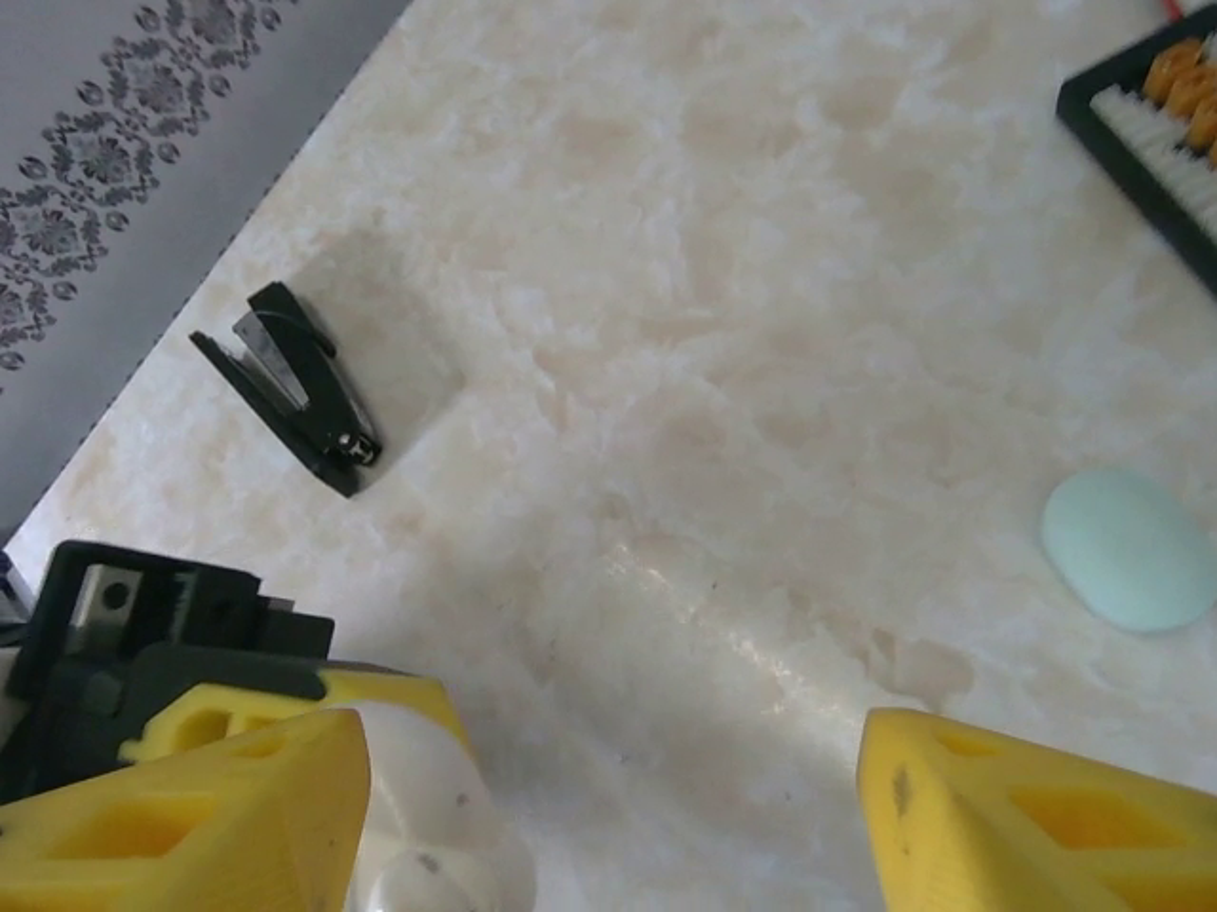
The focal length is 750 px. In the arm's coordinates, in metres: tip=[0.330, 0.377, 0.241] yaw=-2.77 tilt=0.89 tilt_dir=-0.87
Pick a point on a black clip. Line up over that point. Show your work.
Black clip: at (291, 386)
Spot straight below the gripper: (827, 752)
Error right in the image ≈ -0.271 m
Error up in the image ≈ 0.197 m
Image right, in the arm's axes = (cos(yaw), sin(yaw)) = (cos(-2.77), sin(-2.77)) = (-0.932, -0.363)
Image up, in the arm's axes = (-sin(yaw), cos(yaw)) = (0.363, -0.932)
Move = error right * image right + error up * image up = -0.271 * (-0.932, -0.363) + 0.197 * (0.363, -0.932) = (0.324, -0.085) m
New position = tip + move = (0.330, 0.377) + (0.324, -0.085) = (0.654, 0.292) m
Distance to move = sqrt(0.324^2 + (-0.085)^2) = 0.335 m
Lined up already (within 0.02 m)? 0.335 >= 0.02, so no
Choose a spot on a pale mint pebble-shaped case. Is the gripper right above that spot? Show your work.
Pale mint pebble-shaped case: at (1126, 551)
Spot straight below the gripper: (827, 752)
Error right in the image ≈ 0.109 m
Error up in the image ≈ 0.063 m
Image right, in the arm's axes = (cos(yaw), sin(yaw)) = (cos(-2.77), sin(-2.77)) = (-0.932, -0.363)
Image up, in the arm's axes = (-sin(yaw), cos(yaw)) = (0.363, -0.932)
Move = error right * image right + error up * image up = 0.109 * (-0.932, -0.363) + 0.063 * (0.363, -0.932) = (-0.079, -0.098) m
New position = tip + move = (0.330, 0.377) + (-0.079, -0.098) = (0.251, 0.279) m
Distance to move = sqrt((-0.079)^2 + (-0.098)^2) = 0.126 m
Lined up (within 0.02 m)? 0.126 >= 0.02, so no
